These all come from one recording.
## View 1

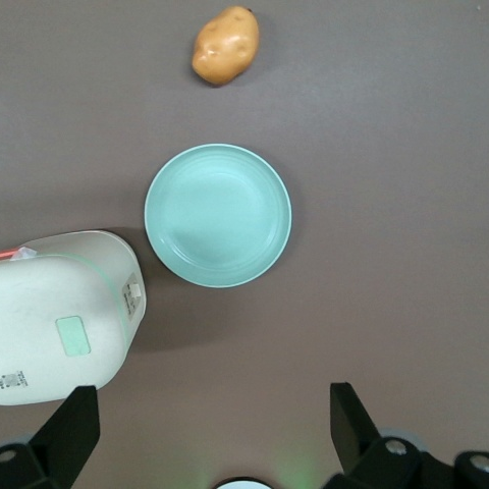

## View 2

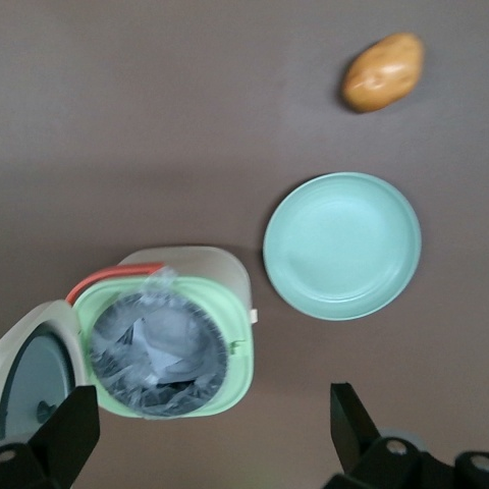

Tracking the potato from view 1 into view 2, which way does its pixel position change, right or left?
right
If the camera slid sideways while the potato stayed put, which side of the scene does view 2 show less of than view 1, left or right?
right
